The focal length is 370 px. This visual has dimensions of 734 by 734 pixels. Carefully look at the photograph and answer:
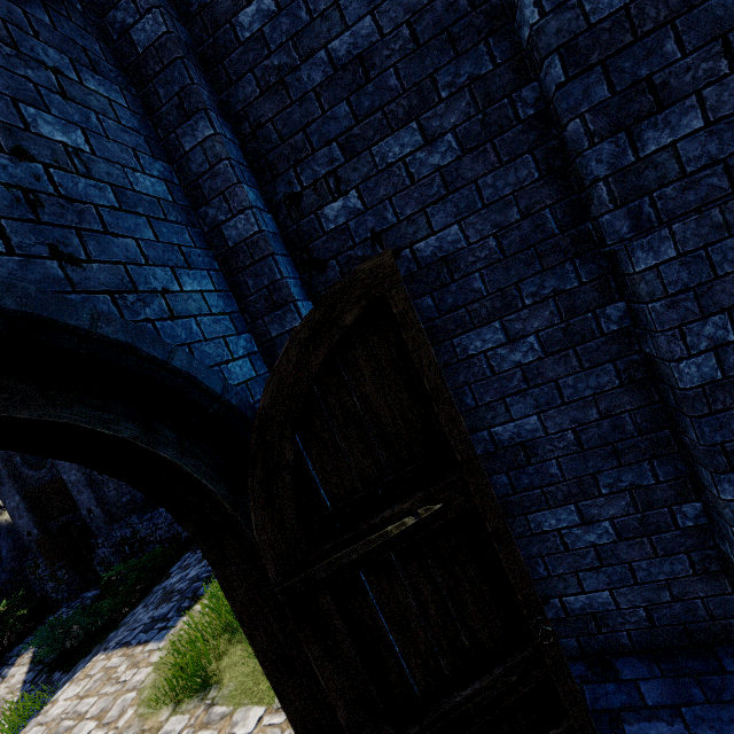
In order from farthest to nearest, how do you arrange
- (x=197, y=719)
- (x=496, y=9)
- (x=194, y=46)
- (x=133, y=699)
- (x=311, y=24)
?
(x=133, y=699) > (x=197, y=719) > (x=194, y=46) > (x=311, y=24) > (x=496, y=9)

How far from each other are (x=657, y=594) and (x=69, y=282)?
425cm

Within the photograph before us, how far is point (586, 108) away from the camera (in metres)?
2.03

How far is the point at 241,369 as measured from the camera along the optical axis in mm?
2596

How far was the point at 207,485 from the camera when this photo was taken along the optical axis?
2.02 meters

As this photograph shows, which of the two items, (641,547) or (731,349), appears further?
(641,547)

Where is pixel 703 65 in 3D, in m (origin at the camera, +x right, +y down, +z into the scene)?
(1.72, -1.54, 1.88)

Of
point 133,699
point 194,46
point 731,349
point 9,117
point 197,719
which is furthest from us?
point 133,699

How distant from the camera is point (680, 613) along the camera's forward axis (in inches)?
107

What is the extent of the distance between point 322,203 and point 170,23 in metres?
1.60

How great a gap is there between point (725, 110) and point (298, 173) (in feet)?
8.34

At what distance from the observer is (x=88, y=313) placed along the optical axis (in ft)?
4.74

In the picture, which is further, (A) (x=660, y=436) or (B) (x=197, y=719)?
(B) (x=197, y=719)

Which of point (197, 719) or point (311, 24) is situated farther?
point (197, 719)

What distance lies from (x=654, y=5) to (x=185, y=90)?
2.86 meters

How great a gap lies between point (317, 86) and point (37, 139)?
176 centimetres

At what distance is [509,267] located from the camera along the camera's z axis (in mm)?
2557

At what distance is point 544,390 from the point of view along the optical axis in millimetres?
2658

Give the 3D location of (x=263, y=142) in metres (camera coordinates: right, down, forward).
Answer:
(-0.80, -1.73, 2.83)

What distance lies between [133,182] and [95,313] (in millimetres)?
1339

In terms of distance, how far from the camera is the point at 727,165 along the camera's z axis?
193 centimetres

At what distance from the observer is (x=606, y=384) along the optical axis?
2.54 m

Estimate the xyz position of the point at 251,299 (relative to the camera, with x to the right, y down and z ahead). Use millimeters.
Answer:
(-880, -512, 2803)
